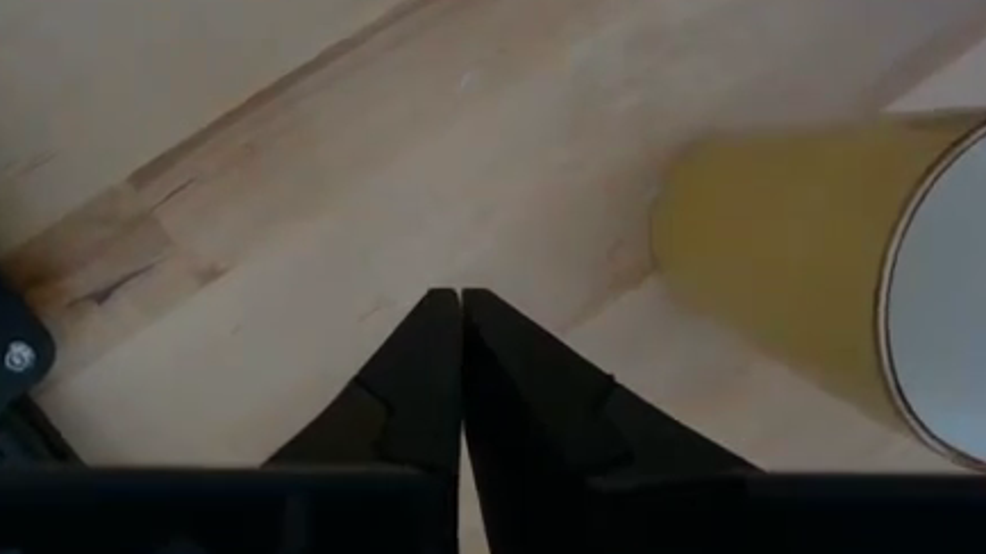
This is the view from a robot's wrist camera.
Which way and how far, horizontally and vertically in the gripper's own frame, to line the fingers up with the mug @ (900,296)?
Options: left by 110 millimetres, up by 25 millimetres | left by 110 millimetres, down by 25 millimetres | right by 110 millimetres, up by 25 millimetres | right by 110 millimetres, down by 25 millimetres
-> right by 110 millimetres, down by 25 millimetres
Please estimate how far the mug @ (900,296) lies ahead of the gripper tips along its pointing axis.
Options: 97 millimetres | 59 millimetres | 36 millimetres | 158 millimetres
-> 59 millimetres
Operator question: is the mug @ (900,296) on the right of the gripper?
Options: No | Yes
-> Yes
